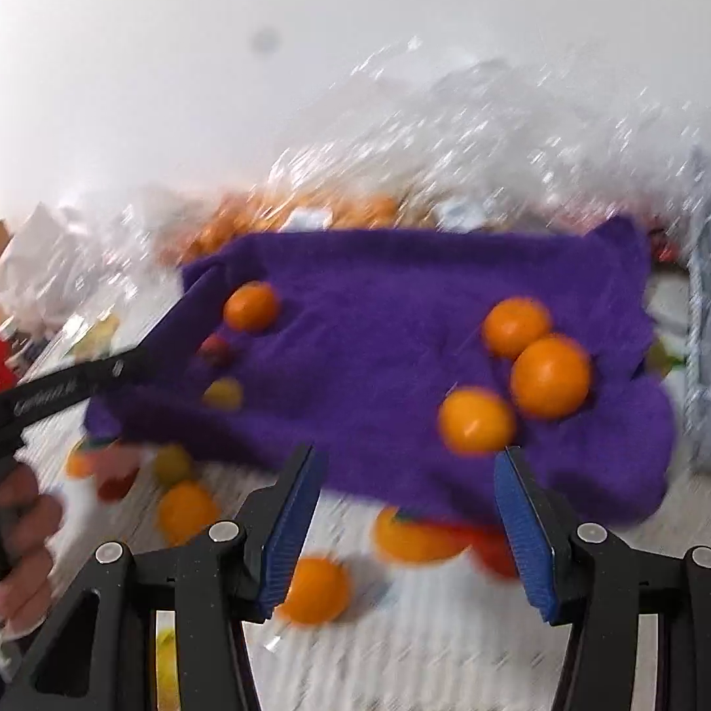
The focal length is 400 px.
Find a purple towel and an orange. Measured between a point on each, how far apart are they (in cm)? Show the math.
Purple towel: at (375, 333), depth ≈ 28.0 cm
Orange: at (550, 380), depth ≈ 19.0 cm
Offset in the image plane ≈ 9.7 cm
Depth offset = 28.0 − 19.0 = 9.0 cm
Straight-line distance = √(offset in the image plane² + depth offset²) = √(9.7² + 9.0²) = 13.2 cm
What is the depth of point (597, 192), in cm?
29.9
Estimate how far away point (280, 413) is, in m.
0.234
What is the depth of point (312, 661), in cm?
13.1
